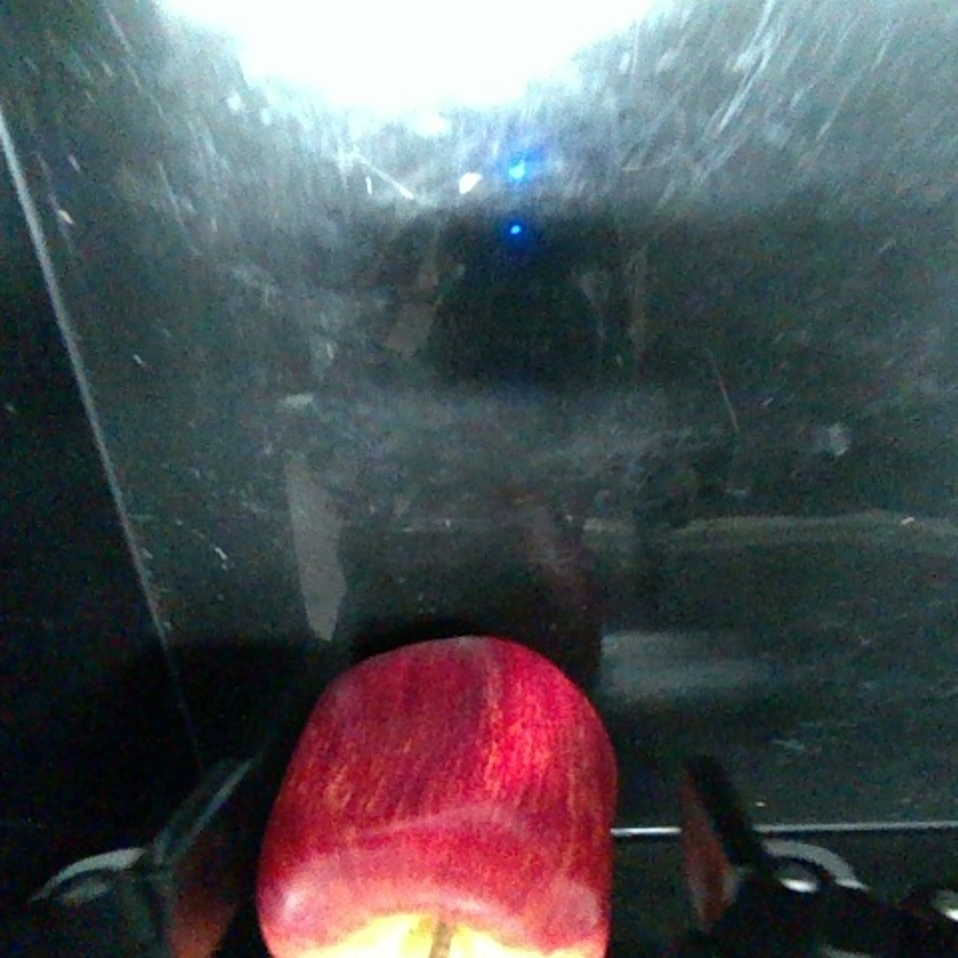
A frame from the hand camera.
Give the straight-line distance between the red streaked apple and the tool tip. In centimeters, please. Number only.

4

